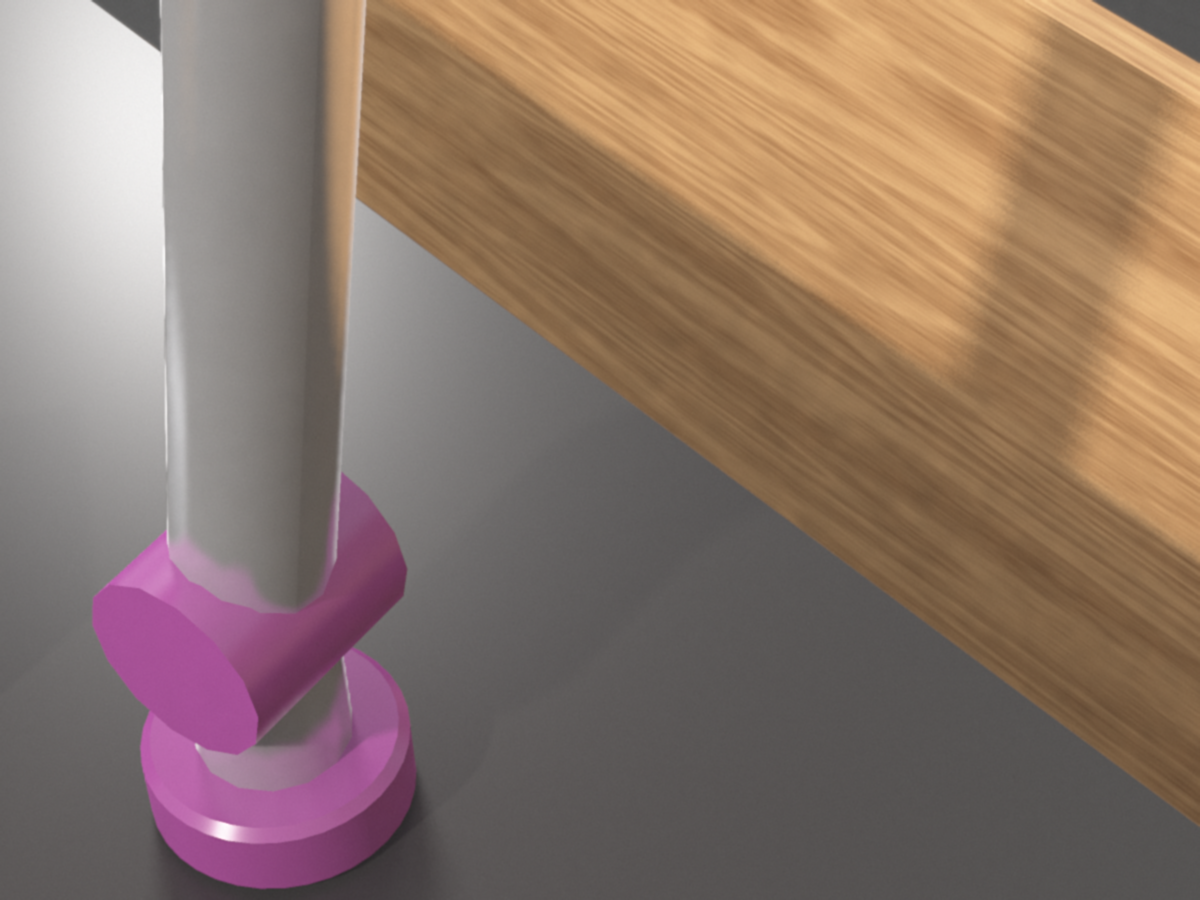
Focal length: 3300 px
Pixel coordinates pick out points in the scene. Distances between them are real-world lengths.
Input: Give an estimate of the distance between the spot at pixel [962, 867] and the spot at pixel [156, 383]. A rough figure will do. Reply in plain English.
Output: About 0.4 metres, straight-line.
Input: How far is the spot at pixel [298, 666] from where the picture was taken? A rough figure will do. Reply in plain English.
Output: About 1.1 metres from the camera.
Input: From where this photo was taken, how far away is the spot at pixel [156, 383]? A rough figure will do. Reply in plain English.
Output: Maybe 1.4 metres.
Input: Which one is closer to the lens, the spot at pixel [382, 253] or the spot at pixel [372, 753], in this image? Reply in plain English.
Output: I'd say the spot at pixel [372, 753].
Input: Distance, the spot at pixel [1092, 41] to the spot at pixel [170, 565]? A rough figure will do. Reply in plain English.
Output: Around 0.5 metres, point to point.
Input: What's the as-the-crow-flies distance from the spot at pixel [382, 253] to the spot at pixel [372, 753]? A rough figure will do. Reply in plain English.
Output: About 0.3 metres apart.
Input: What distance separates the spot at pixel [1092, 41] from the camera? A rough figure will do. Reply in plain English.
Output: It's 1.4 metres away.
